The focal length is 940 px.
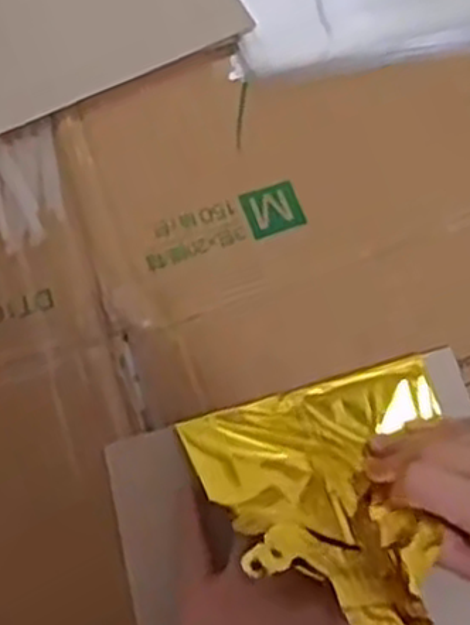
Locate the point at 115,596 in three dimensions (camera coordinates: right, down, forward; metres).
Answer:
(-0.060, 0.140, 0.493)

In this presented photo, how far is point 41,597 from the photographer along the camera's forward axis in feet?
1.606

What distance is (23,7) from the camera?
0.649 meters

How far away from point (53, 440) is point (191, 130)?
0.695 ft

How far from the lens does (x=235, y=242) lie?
22.06 inches

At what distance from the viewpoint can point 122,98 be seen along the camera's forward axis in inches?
24.26

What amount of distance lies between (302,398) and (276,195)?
12.9 cm

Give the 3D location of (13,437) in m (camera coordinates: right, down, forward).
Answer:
(-0.119, 0.066, 0.520)

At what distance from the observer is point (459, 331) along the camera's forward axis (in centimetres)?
52.8

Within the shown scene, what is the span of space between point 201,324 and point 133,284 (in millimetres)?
48

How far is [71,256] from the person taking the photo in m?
0.563

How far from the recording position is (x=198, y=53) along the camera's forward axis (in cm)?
62.5

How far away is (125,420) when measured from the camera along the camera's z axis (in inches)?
20.62

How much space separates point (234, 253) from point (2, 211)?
146 millimetres

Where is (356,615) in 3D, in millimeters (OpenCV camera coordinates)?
(52, 129, 424)

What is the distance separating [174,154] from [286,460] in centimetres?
20.9

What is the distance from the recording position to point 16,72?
2.051 ft

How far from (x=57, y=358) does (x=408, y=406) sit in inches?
7.70
